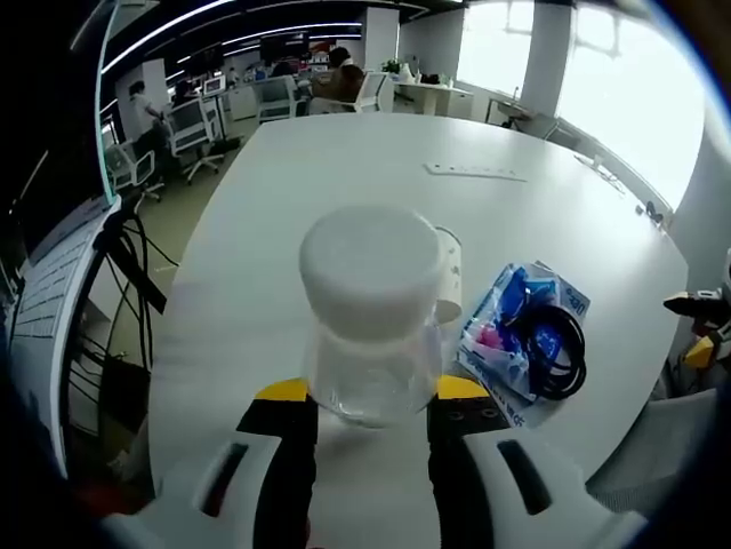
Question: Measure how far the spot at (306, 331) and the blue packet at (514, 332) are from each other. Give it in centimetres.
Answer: 19.8

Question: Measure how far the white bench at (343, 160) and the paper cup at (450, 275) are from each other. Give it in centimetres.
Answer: 38.4

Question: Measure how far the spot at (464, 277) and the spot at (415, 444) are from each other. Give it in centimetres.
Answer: 19.3

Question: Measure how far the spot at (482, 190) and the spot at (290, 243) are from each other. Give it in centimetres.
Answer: 37.1

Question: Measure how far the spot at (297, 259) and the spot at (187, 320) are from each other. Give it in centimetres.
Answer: 15.6

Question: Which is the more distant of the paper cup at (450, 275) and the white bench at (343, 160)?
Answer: white bench

